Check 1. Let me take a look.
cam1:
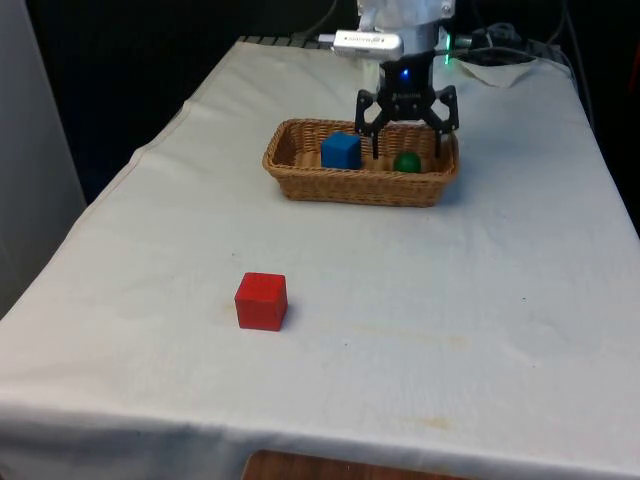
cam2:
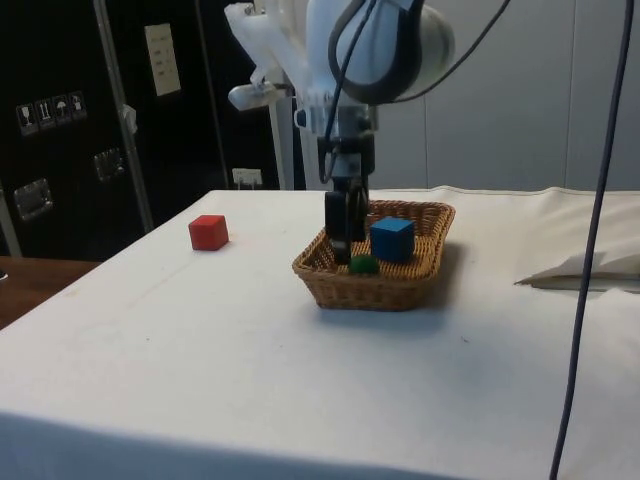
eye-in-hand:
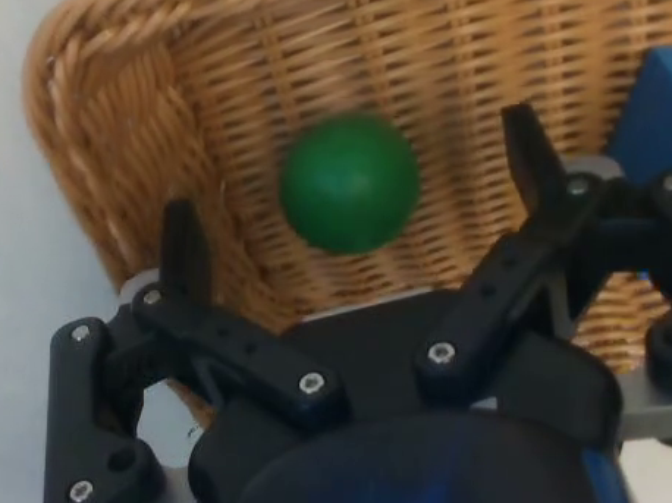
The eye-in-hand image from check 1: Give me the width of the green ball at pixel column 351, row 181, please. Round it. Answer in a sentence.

The width of the green ball at pixel column 351, row 181 is 4cm.

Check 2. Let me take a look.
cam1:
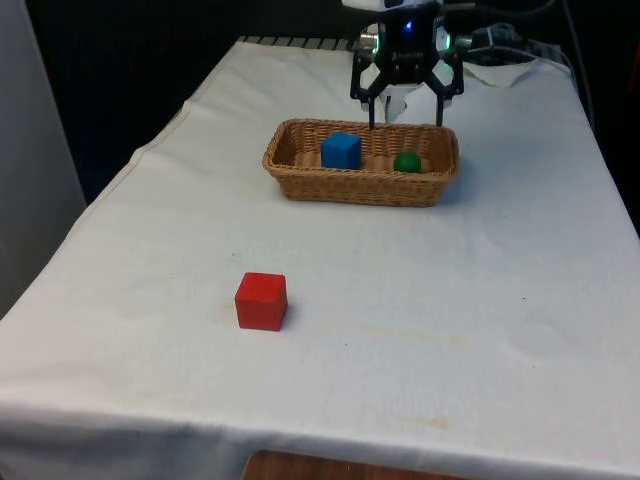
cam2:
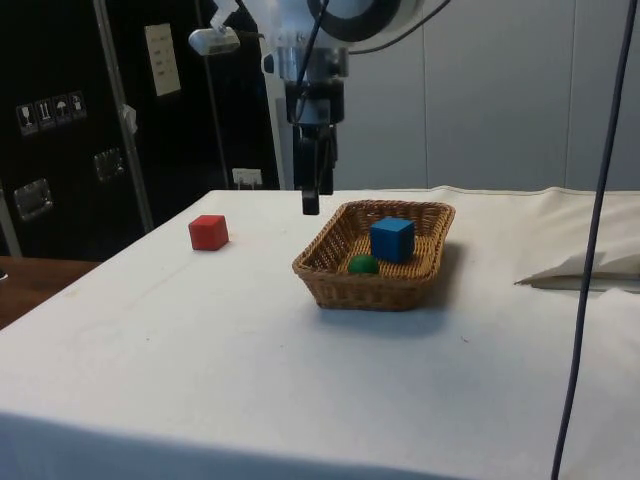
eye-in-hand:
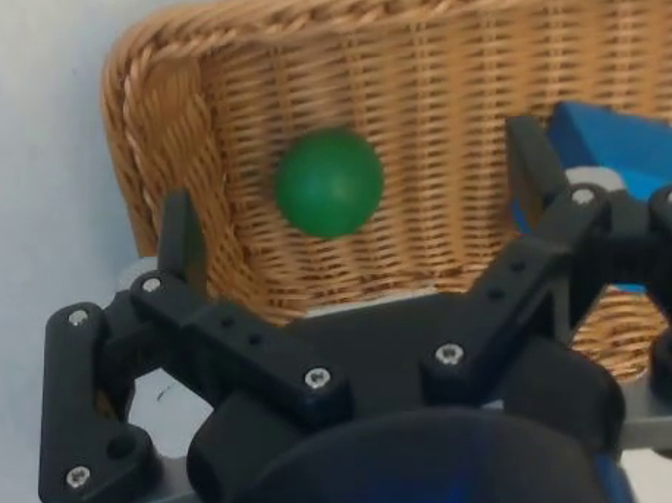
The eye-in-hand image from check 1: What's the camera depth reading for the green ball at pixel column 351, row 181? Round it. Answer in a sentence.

Seen from the camera, the green ball at pixel column 351, row 181 lies at a depth of 26cm.

